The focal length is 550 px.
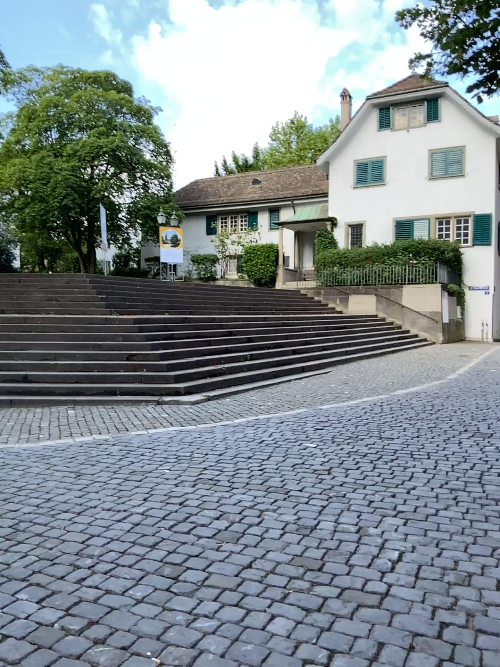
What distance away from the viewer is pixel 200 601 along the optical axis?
2.66 meters

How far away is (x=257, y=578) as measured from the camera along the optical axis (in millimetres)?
2883

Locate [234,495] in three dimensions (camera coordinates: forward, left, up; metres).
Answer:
(4.22, 0.13, -1.25)

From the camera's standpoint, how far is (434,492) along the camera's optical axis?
4.12 m

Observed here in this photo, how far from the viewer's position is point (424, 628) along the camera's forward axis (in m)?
2.43

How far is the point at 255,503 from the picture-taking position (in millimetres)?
4023

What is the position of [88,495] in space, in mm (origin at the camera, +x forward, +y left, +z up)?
(4234, 1246, -1253)

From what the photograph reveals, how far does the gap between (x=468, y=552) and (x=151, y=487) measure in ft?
7.92

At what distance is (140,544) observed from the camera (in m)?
3.31

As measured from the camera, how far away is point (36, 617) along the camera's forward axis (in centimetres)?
255

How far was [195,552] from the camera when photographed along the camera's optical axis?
3.19 metres

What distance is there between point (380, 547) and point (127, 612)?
1.49 meters

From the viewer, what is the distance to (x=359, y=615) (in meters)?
2.54

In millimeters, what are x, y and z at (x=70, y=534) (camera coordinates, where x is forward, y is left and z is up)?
(3486, 1141, -1278)
